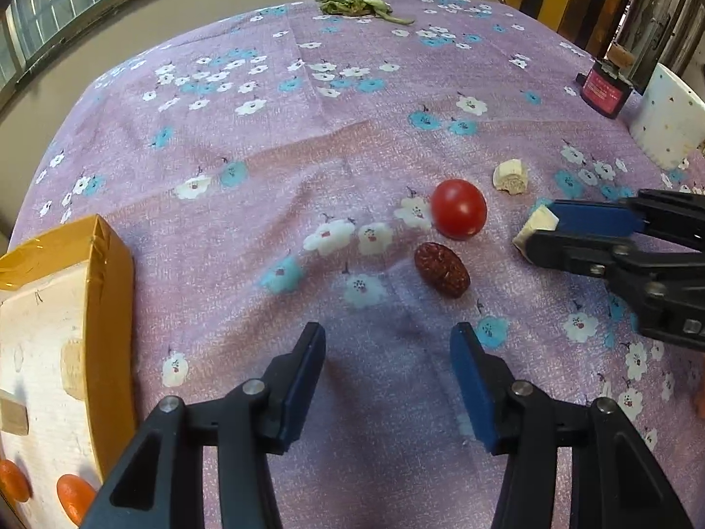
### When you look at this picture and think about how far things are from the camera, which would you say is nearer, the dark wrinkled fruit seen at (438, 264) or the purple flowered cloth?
The dark wrinkled fruit

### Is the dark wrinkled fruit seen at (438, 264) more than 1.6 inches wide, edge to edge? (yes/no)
No

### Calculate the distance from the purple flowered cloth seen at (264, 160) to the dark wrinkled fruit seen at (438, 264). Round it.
5 inches

